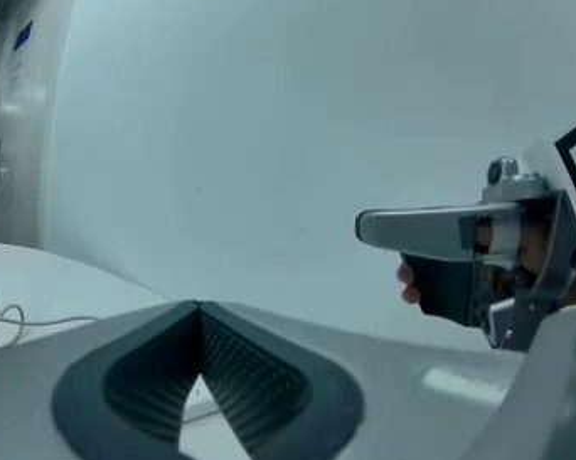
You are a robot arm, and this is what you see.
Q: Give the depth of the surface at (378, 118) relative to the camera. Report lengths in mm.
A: 367 mm
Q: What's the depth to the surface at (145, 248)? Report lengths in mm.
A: 515 mm
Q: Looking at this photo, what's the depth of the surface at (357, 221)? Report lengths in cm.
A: 18.7 cm
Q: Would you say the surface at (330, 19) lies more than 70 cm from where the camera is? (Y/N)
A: N
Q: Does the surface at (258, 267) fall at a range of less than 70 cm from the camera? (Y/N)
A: Y
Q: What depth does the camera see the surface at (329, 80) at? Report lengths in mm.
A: 370 mm
